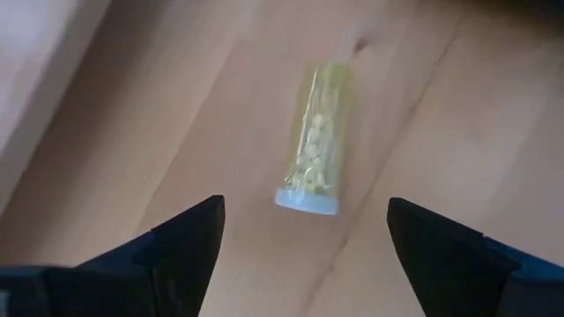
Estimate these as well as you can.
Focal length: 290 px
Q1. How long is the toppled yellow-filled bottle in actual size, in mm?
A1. 71

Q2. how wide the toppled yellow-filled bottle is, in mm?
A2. 25

